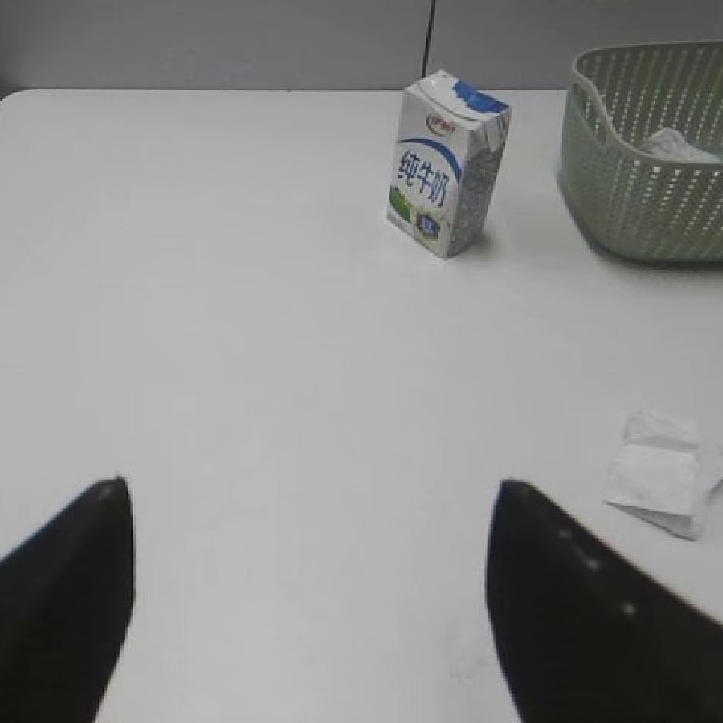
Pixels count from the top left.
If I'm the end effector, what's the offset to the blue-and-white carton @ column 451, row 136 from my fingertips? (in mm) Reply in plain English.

Move 92 mm right, 30 mm up and 380 mm forward.

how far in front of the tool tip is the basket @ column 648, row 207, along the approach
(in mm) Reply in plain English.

369 mm forward.

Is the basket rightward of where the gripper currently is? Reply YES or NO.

YES

